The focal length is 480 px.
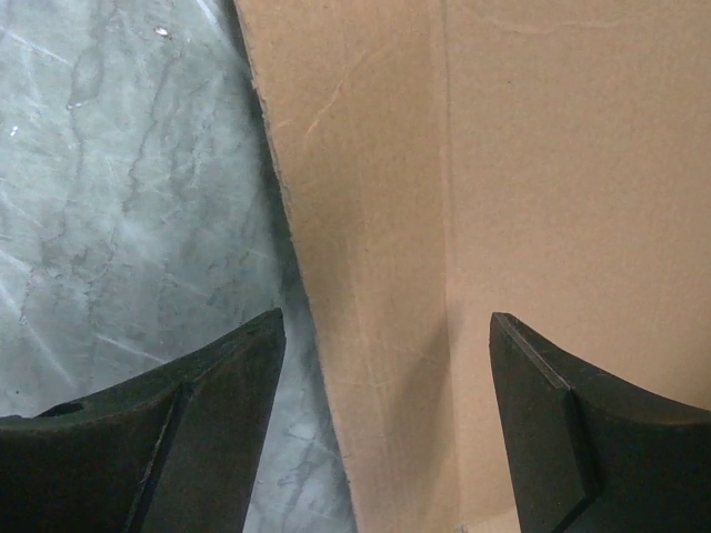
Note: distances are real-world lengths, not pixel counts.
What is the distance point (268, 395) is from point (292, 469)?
0.058 m

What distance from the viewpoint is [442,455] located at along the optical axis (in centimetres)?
20.7

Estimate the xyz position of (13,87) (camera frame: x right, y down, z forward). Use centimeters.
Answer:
(-7.3, -3.8, 11.0)

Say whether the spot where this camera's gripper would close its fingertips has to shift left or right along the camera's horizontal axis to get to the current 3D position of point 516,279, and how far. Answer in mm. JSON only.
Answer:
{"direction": "right", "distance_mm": 51}

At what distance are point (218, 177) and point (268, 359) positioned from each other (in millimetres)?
52

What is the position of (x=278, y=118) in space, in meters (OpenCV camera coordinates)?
(-0.019, -0.038, 0.125)

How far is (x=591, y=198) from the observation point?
170 mm

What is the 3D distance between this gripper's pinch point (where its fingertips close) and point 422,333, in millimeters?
29

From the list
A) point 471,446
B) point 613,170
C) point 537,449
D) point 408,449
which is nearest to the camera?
point 537,449

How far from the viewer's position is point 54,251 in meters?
0.123

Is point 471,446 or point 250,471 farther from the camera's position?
point 471,446

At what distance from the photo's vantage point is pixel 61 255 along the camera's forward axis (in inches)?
4.89

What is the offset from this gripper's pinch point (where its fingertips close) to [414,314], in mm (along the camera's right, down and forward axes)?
(12, -1, 20)

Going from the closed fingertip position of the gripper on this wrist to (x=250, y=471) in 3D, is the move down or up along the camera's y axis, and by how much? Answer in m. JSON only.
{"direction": "down", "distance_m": 0.032}

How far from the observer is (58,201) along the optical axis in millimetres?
120

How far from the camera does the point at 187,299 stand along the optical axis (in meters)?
0.142

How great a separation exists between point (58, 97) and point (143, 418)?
80mm

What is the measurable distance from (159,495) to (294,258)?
8.5cm

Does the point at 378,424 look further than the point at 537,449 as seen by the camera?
Yes

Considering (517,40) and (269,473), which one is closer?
(517,40)

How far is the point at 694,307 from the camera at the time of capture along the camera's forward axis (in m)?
0.211

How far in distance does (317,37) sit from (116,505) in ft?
0.347

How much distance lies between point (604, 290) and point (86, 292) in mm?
183

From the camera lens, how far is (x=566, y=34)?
143 mm

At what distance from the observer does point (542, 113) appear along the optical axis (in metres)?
0.151

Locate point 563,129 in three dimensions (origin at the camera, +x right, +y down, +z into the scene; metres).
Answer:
(0.070, -0.046, 0.156)

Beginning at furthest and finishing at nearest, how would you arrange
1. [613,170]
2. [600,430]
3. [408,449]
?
1. [408,449]
2. [613,170]
3. [600,430]
